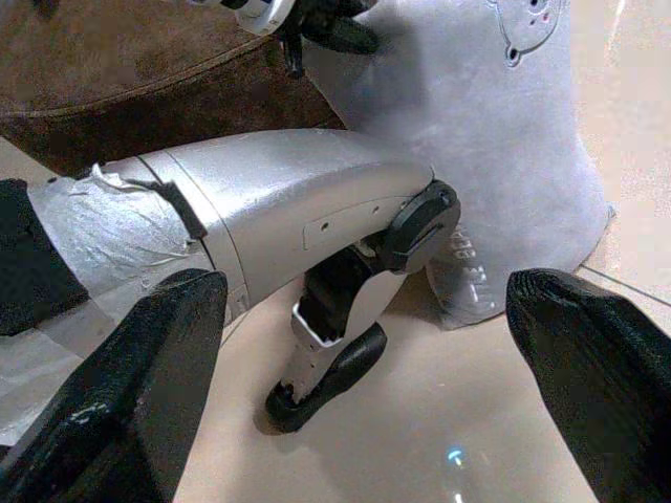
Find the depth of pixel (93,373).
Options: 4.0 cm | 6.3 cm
6.3 cm
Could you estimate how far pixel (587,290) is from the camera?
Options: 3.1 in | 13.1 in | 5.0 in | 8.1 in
3.1 in
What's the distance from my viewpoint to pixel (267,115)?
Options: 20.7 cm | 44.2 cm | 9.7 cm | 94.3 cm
44.2 cm
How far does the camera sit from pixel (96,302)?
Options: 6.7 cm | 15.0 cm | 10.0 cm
15.0 cm
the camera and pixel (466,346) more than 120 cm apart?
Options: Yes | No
No
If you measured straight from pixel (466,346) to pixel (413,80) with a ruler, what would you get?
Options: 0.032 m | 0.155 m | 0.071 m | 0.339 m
0.339 m
